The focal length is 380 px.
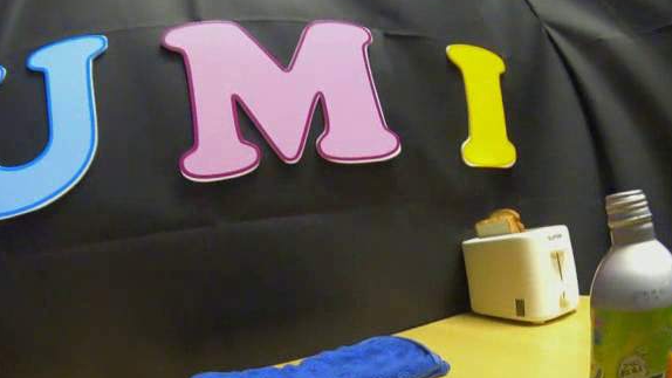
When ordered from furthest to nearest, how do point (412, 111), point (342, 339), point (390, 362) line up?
point (412, 111)
point (342, 339)
point (390, 362)

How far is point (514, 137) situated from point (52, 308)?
908mm

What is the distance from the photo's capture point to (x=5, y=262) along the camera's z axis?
14.98 inches

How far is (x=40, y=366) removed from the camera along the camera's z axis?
0.376m

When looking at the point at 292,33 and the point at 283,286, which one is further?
the point at 292,33

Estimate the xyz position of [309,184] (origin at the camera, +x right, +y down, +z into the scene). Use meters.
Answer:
(-0.040, -0.009, 0.585)

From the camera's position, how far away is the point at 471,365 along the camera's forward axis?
16.06 inches

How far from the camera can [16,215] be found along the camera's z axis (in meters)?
0.397

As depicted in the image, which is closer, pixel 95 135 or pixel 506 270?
pixel 95 135

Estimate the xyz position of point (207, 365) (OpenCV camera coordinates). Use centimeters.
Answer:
(-19.2, 30.1, 48.4)

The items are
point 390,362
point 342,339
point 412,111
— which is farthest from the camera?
point 412,111

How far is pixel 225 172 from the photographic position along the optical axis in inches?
21.01

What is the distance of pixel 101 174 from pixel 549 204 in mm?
835

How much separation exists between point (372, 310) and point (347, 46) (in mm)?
533

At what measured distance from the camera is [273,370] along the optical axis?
0.458 metres

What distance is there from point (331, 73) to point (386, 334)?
0.520 m

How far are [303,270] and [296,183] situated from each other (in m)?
0.155

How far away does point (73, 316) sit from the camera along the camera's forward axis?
415 mm

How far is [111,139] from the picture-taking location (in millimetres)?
475

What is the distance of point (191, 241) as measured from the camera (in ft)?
1.651

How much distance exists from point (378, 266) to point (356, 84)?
13.96 inches

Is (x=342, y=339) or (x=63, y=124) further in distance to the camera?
(x=342, y=339)

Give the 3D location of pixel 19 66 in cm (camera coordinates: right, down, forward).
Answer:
(-47.2, -28.2, 42.4)
